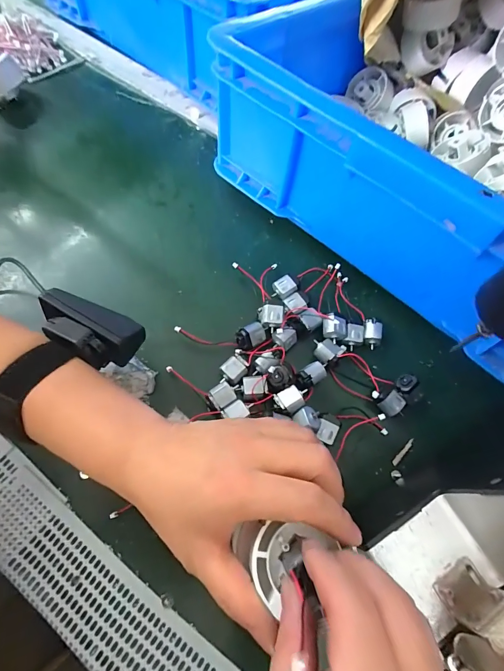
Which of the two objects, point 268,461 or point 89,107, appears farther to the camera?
point 89,107

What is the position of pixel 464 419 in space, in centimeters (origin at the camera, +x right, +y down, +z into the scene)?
(17.9, 7.1, 29.0)

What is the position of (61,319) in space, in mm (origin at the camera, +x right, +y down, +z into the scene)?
(-129, -11, 235)

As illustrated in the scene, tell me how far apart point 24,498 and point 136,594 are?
0.103 metres

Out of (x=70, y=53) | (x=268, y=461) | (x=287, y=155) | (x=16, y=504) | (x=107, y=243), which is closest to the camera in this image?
(x=268, y=461)

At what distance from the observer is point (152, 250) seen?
34.6cm

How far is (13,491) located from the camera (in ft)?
0.810

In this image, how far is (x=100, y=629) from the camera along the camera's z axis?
21.9 centimetres

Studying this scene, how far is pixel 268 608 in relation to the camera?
0.163 meters

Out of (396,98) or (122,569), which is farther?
(396,98)

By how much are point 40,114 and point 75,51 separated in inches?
4.56

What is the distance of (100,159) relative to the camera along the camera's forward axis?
41.3cm

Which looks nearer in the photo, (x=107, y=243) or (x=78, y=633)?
(x=78, y=633)

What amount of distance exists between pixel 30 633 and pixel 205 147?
1.549ft

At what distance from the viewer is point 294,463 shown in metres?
0.181

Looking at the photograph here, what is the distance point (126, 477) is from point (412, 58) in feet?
1.568

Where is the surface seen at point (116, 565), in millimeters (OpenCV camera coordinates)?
(-92, 156, 235)

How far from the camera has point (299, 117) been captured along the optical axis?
0.265m

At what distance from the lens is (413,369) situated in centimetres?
31.6

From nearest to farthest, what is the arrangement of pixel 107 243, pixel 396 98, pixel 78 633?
pixel 78 633 → pixel 107 243 → pixel 396 98

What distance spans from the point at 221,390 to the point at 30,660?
21.9 cm

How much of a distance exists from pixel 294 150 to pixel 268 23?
10.6 cm

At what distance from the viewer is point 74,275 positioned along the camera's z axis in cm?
33.4
